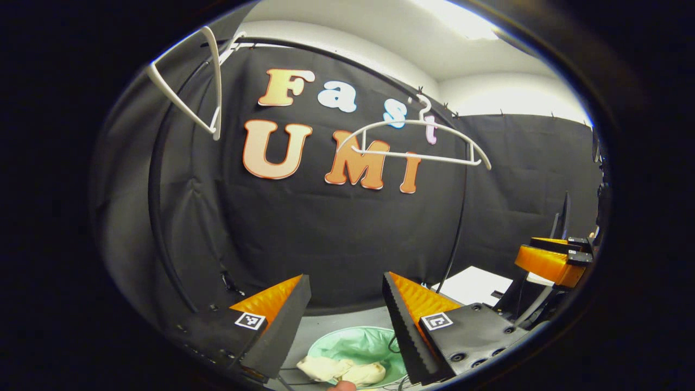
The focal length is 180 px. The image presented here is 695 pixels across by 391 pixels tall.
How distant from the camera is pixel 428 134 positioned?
1.032 meters

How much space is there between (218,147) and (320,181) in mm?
565

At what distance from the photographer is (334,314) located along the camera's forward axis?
969mm

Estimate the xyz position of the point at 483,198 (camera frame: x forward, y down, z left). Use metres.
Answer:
(1.011, 0.007, -1.023)

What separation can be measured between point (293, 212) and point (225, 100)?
768 millimetres

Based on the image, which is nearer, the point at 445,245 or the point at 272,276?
the point at 272,276

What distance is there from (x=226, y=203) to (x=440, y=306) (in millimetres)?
900

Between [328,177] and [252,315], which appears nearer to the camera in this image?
[252,315]

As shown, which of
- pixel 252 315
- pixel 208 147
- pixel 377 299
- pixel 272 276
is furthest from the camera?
pixel 377 299

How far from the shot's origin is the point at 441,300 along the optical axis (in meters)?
0.079

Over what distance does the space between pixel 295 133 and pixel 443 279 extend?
1021 millimetres

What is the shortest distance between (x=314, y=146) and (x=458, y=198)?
3.773 feet

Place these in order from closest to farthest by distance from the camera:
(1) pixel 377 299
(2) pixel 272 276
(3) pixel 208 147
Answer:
(3) pixel 208 147 < (2) pixel 272 276 < (1) pixel 377 299

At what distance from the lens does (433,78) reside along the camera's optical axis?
1866 mm

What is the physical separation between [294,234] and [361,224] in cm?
35.8

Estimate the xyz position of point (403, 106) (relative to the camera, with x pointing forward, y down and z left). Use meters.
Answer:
(0.959, -0.681, -0.369)

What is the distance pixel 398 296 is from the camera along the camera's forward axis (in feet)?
0.310

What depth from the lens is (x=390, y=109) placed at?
927mm

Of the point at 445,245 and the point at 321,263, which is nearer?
the point at 321,263

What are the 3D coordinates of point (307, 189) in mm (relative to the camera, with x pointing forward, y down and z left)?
(811, -45, 192)

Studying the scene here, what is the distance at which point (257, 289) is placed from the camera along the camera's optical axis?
0.772 metres

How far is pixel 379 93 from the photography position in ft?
2.939

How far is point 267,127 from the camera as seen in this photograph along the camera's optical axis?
2.281ft
